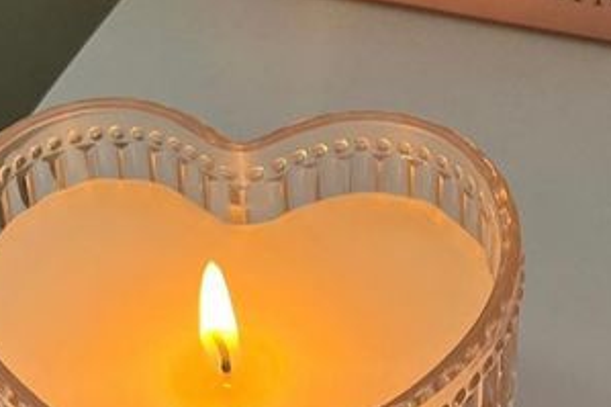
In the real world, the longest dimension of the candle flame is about 1.9 cm.
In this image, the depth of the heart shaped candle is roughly 50.4 cm.
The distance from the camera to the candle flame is 50.3 cm.
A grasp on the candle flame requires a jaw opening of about 0.6 cm.
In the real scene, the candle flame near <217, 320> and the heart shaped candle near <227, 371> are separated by 0.9 cm, point to point.
